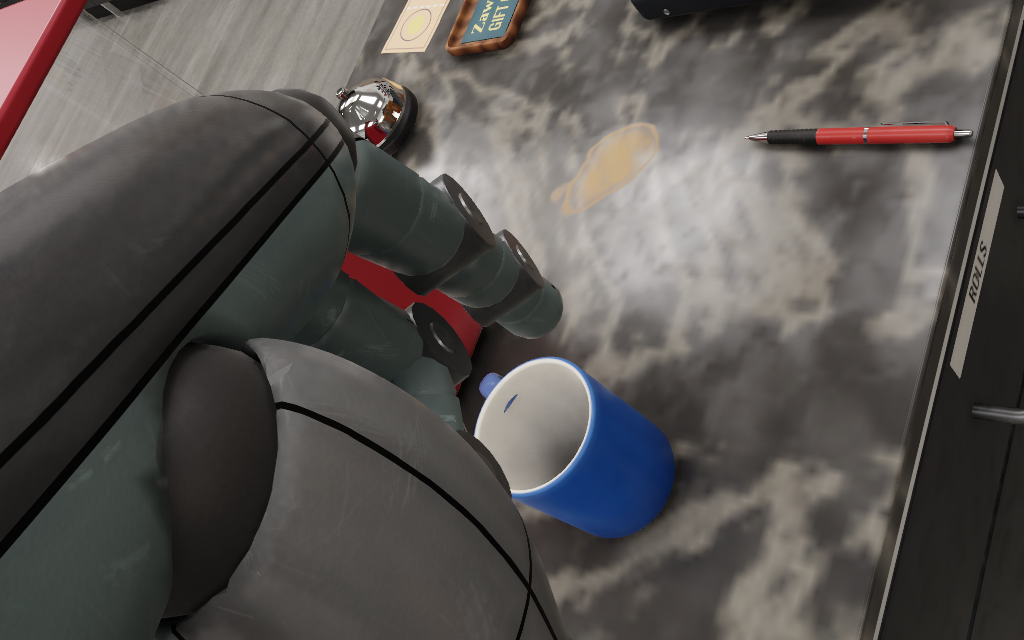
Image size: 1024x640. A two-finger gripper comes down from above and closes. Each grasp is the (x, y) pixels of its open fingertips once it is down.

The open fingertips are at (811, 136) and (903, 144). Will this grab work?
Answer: No

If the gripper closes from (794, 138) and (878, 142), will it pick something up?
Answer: No

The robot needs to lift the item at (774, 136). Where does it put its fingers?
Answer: [[847, 161], [861, 118]]

